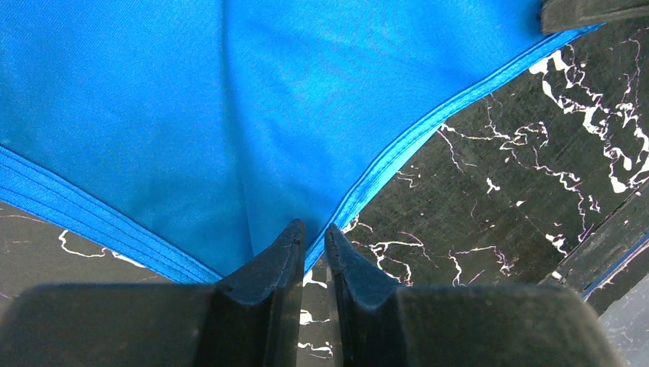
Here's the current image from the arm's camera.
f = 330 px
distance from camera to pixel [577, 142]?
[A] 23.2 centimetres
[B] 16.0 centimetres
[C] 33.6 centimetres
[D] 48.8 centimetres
A

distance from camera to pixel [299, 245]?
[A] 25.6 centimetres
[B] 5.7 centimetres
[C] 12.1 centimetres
C

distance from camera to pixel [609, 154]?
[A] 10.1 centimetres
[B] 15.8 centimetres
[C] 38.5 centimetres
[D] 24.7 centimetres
D

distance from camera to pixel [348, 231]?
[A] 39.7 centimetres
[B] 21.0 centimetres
B

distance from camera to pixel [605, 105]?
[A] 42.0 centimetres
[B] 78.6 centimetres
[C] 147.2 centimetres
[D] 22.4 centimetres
D

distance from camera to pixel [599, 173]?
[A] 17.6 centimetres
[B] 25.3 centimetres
B

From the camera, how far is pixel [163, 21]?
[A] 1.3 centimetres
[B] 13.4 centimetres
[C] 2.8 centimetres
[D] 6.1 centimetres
B

